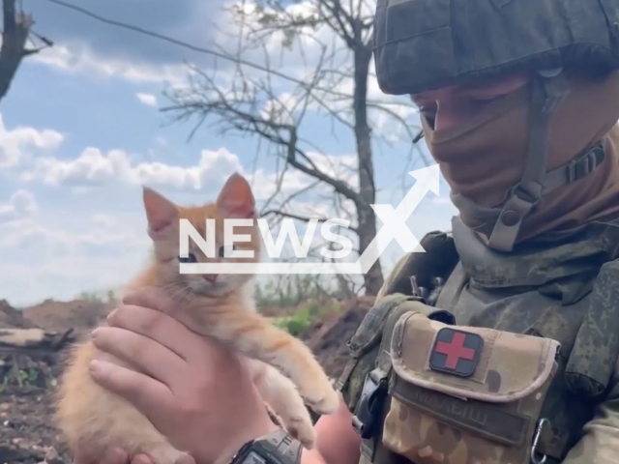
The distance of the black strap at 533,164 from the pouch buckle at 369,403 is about twenty-eight centimetres.
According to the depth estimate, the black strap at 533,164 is ninety-nine centimetres from the camera.
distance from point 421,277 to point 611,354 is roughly thirty centimetres
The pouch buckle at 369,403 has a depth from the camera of one hundred two centimetres.
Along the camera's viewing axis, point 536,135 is ninety-nine centimetres out.
